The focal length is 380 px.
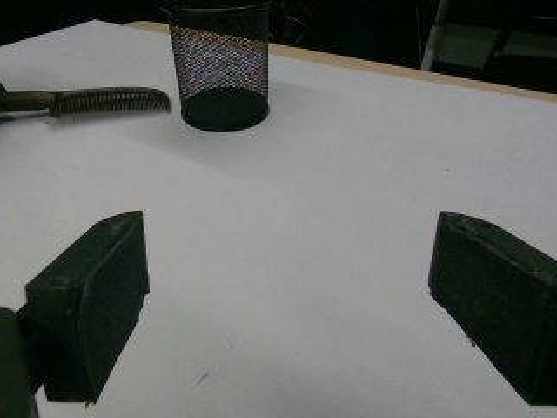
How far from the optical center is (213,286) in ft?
0.666

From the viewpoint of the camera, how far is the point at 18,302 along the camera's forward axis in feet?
0.622

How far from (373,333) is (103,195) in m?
0.197

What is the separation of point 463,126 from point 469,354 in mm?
229

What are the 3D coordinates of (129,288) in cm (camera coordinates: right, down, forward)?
(-3.3, 1.8, 8.2)

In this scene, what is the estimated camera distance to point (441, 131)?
33.6cm

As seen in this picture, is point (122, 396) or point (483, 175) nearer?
point (122, 396)

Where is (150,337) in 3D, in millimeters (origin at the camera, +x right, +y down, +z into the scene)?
(-62, 62, 179)

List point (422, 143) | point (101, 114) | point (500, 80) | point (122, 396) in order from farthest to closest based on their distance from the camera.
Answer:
point (500, 80) > point (101, 114) > point (422, 143) > point (122, 396)

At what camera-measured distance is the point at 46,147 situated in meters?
0.306

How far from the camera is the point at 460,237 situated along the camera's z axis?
8.7 cm

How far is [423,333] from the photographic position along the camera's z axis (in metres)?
0.186

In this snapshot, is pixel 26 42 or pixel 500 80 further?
pixel 500 80

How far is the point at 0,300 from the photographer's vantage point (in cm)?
19.0

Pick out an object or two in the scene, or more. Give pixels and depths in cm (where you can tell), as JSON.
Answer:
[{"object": "mesh cup", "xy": [223, 67]}, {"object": "comb", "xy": [103, 100], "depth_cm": 34.0}]

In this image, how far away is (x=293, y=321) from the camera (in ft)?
0.619

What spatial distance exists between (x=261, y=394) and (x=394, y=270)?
10.0 cm

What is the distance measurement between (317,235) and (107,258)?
175 mm
